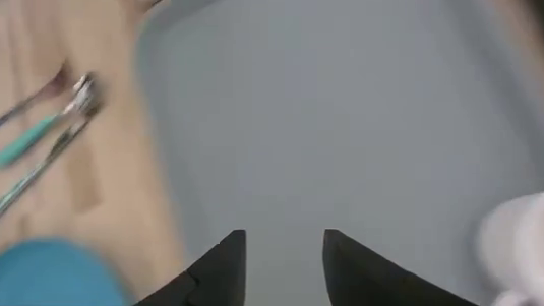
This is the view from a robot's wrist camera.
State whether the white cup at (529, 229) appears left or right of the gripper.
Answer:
Confirmed: right.
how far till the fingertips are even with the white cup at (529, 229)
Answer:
3.8 inches from the fingertips.
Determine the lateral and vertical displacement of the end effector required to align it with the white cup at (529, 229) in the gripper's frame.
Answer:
Go 6.8 inches to the right and 1.9 inches down.
